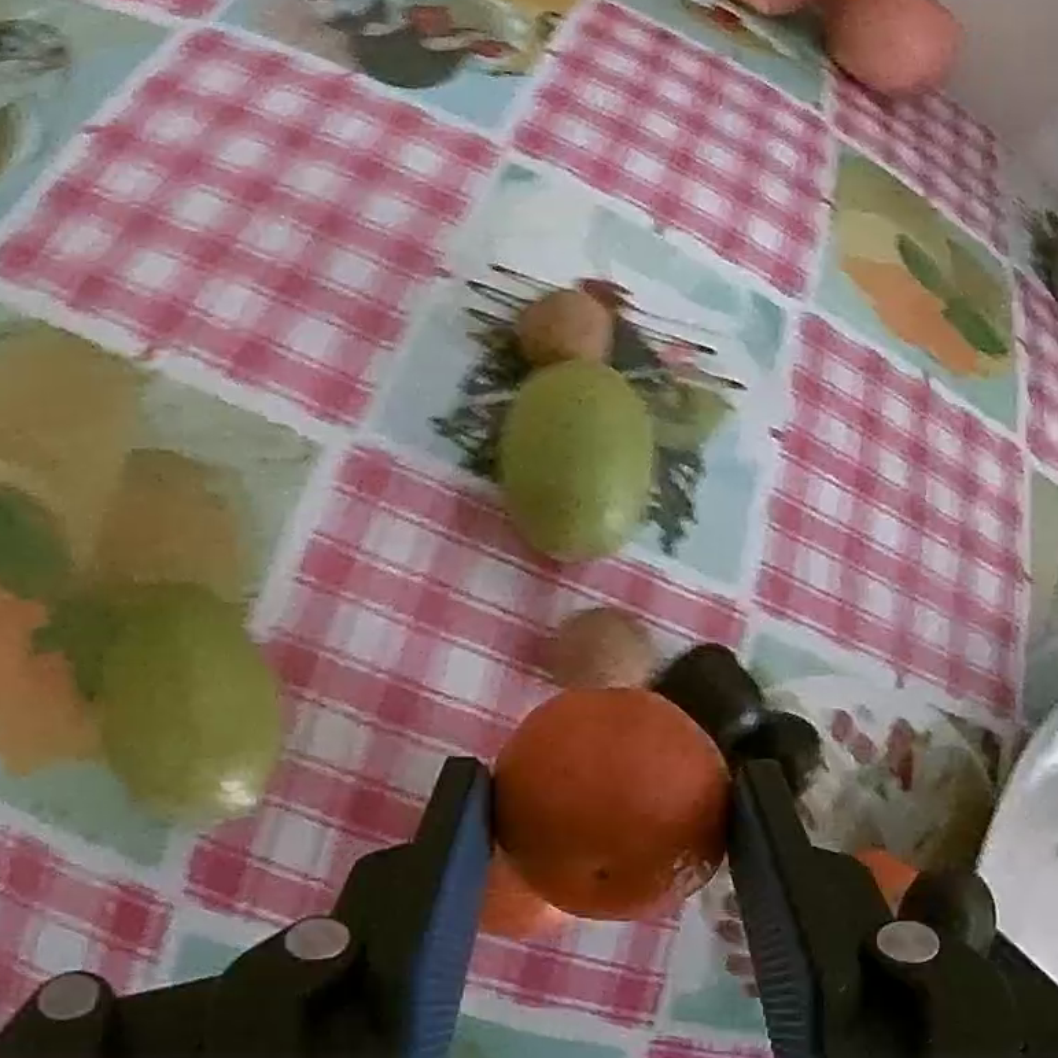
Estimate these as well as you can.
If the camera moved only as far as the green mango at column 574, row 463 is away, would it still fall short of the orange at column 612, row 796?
no
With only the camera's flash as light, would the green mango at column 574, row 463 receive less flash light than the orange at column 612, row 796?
yes
